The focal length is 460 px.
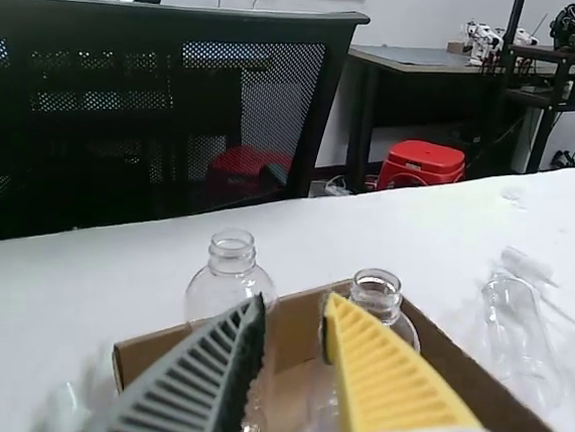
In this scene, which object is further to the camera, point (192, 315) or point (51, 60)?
point (51, 60)

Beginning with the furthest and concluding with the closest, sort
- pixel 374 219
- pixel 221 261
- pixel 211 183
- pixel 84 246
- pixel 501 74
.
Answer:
pixel 501 74 > pixel 211 183 > pixel 374 219 > pixel 84 246 > pixel 221 261

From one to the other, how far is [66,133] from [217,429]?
17.38 inches

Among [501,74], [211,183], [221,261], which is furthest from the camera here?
[501,74]

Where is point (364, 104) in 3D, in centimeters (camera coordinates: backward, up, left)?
(-218.8, 53.7, -36.8)

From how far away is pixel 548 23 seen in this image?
7.876 ft

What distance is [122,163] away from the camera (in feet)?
1.612

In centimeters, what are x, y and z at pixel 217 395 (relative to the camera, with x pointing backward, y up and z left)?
(-9.3, -3.6, 1.4)

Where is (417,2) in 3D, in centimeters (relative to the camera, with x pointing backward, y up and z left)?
(-231.9, 108.8, -66.2)

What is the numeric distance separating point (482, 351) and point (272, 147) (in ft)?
1.081

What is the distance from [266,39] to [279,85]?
5.3 centimetres

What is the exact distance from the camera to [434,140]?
2.419 m

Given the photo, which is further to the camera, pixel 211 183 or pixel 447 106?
pixel 447 106

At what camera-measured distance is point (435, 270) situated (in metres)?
0.379

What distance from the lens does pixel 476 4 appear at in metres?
2.413

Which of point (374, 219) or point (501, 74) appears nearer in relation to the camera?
point (374, 219)

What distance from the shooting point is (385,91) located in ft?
7.192

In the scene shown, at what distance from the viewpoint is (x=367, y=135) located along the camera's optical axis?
2242mm

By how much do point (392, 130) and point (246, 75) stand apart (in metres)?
1.954

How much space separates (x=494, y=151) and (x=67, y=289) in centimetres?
228.8

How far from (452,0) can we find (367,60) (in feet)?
2.271

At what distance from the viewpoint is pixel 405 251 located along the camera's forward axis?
398mm

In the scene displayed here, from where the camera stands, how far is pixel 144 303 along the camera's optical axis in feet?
1.025
